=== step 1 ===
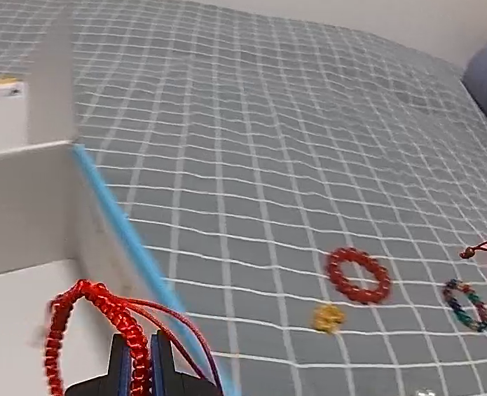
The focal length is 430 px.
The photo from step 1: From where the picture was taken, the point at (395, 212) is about 568 mm away.
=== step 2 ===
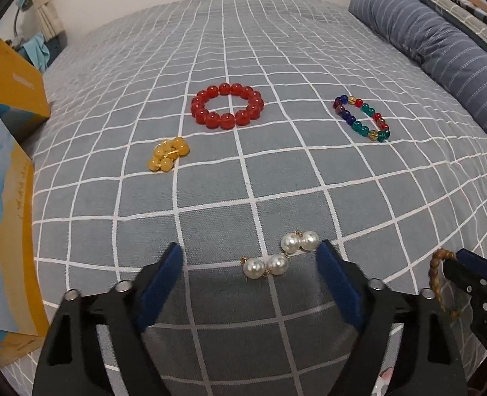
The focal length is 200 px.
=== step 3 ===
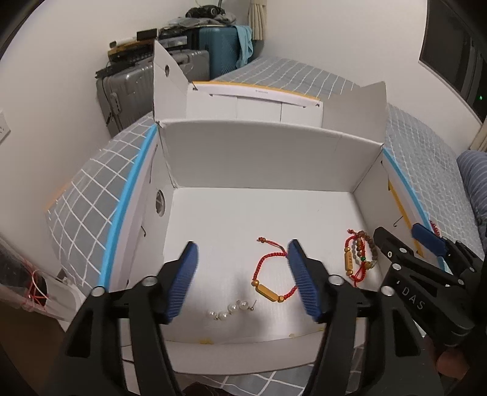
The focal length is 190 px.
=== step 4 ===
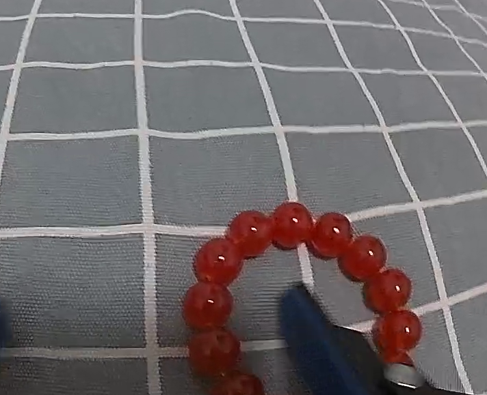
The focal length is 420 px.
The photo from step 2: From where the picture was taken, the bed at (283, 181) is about 133 mm away.
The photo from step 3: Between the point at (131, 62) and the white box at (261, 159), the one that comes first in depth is the white box at (261, 159).
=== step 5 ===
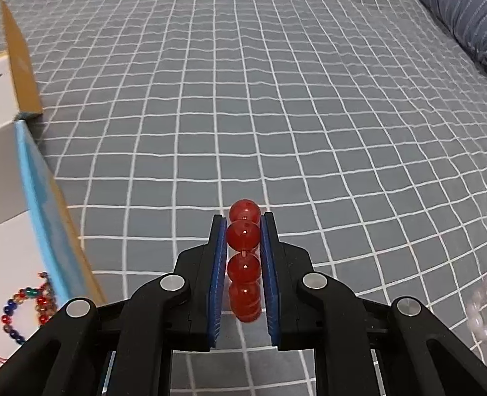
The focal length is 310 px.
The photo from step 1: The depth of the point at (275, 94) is 811 mm.
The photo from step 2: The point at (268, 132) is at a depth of 159 mm.
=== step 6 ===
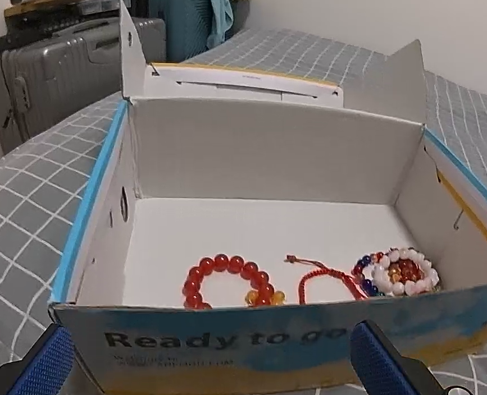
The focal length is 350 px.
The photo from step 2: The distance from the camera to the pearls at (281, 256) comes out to 109 mm.
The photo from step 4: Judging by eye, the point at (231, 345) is 104 mm from the camera.
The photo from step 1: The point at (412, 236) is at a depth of 522 mm.
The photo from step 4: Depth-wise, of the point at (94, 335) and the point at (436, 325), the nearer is the point at (94, 335).
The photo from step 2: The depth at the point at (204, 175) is 138 mm.
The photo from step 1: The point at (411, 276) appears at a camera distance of 452 mm.
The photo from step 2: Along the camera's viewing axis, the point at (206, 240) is 117 mm out.
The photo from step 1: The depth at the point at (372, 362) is 338 mm.
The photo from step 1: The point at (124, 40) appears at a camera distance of 880 mm.
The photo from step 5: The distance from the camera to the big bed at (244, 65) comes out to 476 mm.
